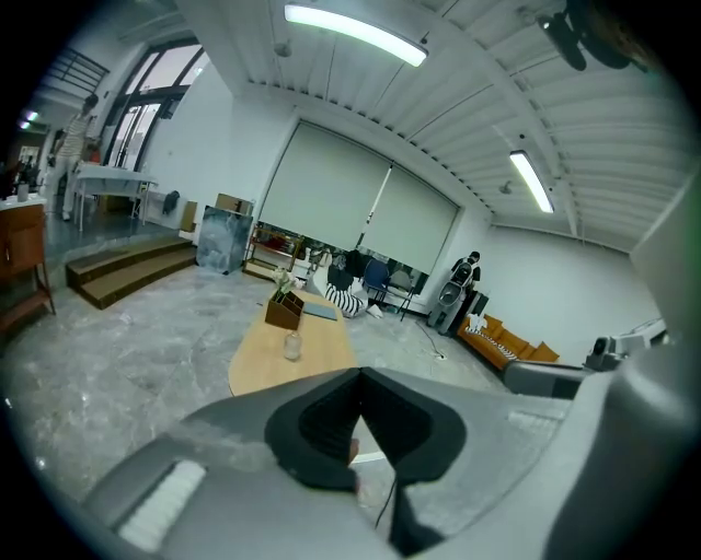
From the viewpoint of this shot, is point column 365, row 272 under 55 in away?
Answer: No
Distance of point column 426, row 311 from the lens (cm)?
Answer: 328.0 cm
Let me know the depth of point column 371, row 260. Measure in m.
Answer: 2.731 m
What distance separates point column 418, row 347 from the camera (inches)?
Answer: 79.8 in
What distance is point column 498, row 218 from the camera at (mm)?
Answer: 2728 mm
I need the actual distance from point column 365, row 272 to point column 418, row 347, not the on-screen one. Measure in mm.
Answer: 1391 mm
